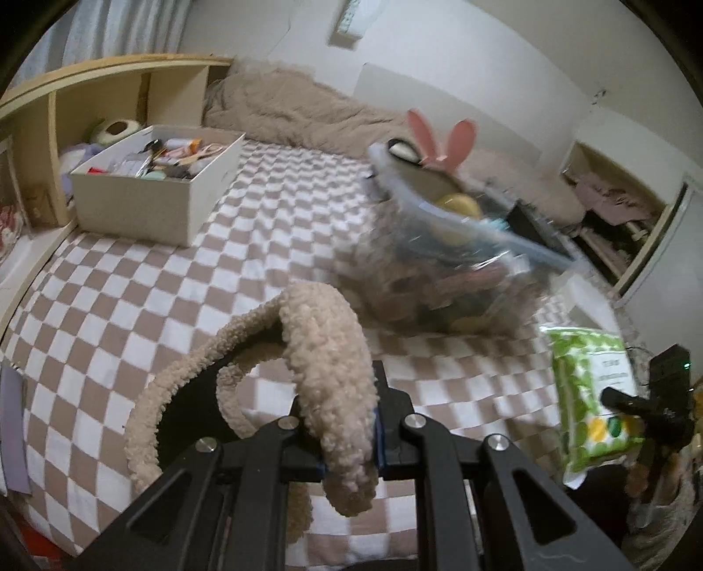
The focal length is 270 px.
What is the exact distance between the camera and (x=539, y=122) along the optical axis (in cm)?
102.0

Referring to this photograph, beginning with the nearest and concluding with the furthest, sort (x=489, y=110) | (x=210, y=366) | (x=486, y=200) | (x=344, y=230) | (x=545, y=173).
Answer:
(x=210, y=366)
(x=486, y=200)
(x=344, y=230)
(x=489, y=110)
(x=545, y=173)

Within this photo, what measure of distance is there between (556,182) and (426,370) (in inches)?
62.17

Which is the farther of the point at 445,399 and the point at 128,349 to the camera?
the point at 445,399

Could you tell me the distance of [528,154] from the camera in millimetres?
1183

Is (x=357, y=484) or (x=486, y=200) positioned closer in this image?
(x=357, y=484)

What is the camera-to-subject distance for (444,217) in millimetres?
238

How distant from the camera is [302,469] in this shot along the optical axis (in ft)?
0.21

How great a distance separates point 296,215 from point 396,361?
0.36m

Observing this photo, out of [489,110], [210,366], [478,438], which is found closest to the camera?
[210,366]

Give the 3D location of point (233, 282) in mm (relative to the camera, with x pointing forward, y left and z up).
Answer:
(354, 161, 26)

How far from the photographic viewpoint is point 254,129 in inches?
29.81

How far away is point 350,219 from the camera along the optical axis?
590 mm

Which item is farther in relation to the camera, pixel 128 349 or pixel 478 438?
pixel 478 438

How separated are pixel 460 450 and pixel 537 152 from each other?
1.84 meters

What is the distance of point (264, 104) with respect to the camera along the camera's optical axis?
733 millimetres

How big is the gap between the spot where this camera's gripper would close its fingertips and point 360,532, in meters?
0.18

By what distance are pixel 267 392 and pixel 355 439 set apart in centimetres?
21.3

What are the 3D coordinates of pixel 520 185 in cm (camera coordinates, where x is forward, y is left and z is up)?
(100.4, -81.4, 54.5)

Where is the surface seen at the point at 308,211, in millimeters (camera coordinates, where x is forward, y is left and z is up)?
(562, 86, 195)

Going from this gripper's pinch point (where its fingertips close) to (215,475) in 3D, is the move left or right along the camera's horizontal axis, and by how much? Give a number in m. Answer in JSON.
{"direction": "left", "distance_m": 0.036}

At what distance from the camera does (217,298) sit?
0.32 meters

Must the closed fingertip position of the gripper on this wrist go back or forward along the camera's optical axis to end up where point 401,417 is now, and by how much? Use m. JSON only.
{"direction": "back", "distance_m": 0.048}

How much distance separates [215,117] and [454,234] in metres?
0.93

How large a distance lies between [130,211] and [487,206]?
552 mm

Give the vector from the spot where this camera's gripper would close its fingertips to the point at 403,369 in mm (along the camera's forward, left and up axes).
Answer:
(210, -72, -55)

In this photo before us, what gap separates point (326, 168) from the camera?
0.77 m
